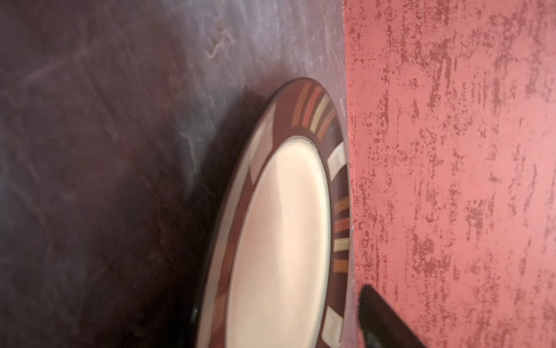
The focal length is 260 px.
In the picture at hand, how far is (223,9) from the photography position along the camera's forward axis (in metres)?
0.116

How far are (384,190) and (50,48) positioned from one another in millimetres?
435

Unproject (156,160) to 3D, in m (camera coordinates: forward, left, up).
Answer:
(0.088, 0.042, 0.005)

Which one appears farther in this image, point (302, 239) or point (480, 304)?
point (480, 304)

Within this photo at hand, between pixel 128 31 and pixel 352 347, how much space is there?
0.526 meters

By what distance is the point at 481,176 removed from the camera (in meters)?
0.360

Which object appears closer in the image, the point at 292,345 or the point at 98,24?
the point at 98,24

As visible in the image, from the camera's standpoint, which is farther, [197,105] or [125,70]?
[197,105]

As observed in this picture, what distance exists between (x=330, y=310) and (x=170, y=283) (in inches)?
7.17

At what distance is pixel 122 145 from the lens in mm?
77

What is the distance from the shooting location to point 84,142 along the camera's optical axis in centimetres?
6.8

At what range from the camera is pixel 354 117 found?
1.330 feet

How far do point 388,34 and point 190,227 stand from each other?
36.5cm

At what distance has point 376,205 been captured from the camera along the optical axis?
44.1 cm

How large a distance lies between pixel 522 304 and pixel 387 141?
28.8 centimetres

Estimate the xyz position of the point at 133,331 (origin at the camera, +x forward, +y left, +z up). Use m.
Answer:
(0.085, 0.047, -0.047)

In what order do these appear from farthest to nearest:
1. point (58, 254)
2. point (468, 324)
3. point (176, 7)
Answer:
point (468, 324) > point (176, 7) > point (58, 254)

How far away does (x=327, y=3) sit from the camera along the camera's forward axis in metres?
0.267

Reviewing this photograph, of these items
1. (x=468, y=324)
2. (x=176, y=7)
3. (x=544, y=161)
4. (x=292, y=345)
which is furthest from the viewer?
(x=468, y=324)

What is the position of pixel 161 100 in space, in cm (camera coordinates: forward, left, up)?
(8.8, 4.2, 2.4)

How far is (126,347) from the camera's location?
7.0cm

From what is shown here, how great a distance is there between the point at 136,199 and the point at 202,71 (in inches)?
2.19

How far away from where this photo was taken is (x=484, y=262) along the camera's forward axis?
39.7cm
